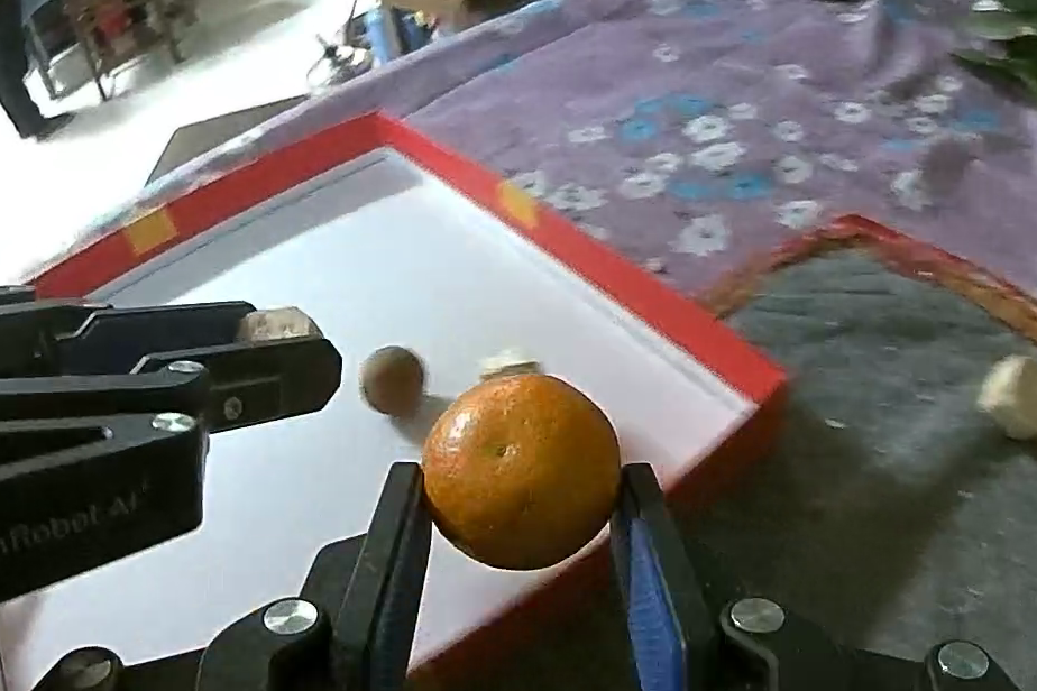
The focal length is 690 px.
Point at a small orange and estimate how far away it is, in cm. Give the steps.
Position in the image: (523, 457)
Endpoints: (423, 471), (620, 471)
Size in pixels = 620 - 423 = 197 px
Real size ≈ 3.2 cm
Distance = focal length · real size / size in pixels = 690 · 3.2 / 197 = 11.2 cm
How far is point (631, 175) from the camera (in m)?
0.323
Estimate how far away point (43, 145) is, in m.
2.439
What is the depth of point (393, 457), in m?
0.214
